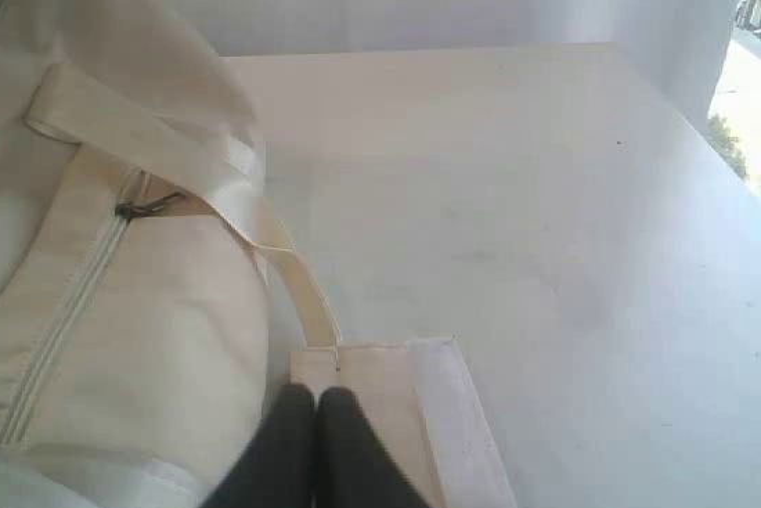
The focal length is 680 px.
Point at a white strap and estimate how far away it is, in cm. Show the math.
Location: (74, 108)
Opposite edges: (51, 67), (311, 272)
Apparent size = √((311 − 51)² + (272 − 67)²) = 331 px
Physical size ≈ 17.0 cm
Distance = focal length × physical size / apparent size = 680 × 17.0 / 331 = 34.9 cm
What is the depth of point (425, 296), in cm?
38.2
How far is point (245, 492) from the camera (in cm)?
8.2
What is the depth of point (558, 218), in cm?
44.0
